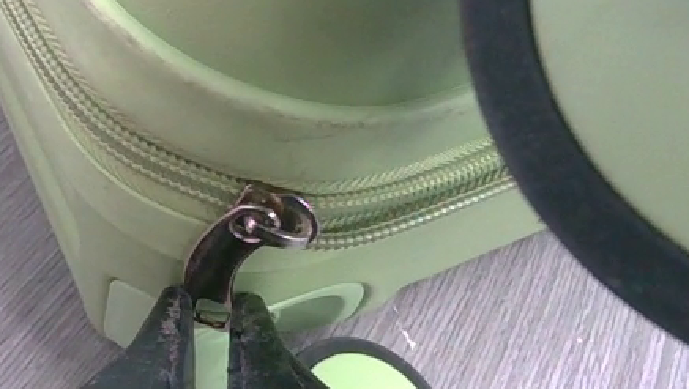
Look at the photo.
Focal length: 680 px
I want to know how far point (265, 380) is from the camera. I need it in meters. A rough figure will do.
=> 0.09 m
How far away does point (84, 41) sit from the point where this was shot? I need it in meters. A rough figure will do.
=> 0.10 m
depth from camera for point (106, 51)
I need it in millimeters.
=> 98 mm
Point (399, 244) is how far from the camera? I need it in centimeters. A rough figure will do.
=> 17 cm
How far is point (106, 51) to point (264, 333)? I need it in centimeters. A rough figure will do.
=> 5 cm
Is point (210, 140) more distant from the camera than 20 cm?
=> no
